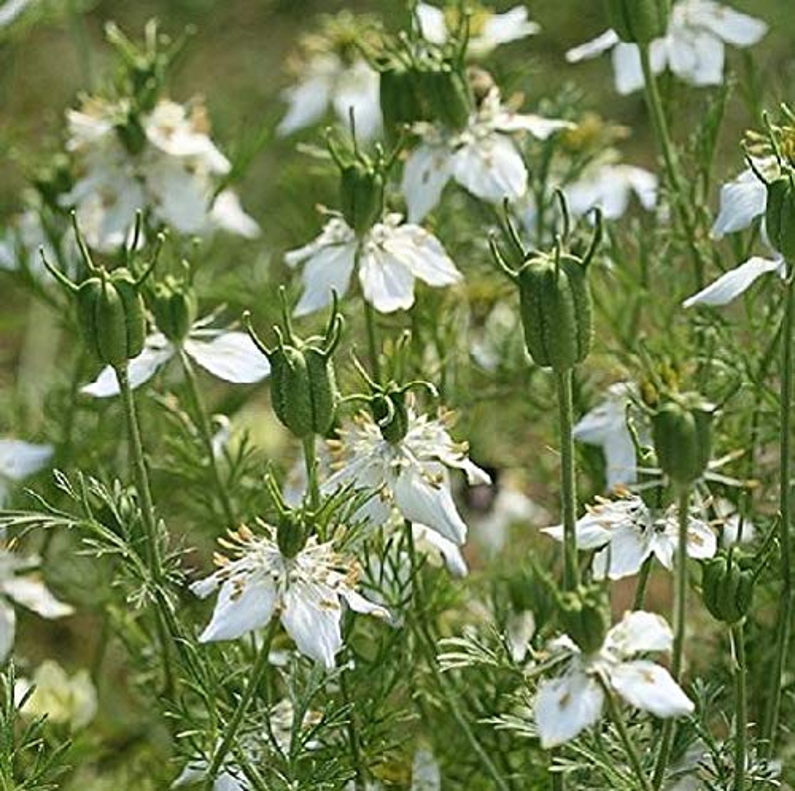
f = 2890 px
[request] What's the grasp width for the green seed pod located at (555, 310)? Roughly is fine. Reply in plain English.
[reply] The green seed pod located at (555, 310): about 9 mm.
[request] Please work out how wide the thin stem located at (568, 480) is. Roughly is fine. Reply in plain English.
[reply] Something like 2 mm.
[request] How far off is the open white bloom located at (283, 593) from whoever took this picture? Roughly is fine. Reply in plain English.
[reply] The camera is 376 mm from the open white bloom located at (283, 593).
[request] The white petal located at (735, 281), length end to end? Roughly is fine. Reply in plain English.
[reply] It's 15 mm long.
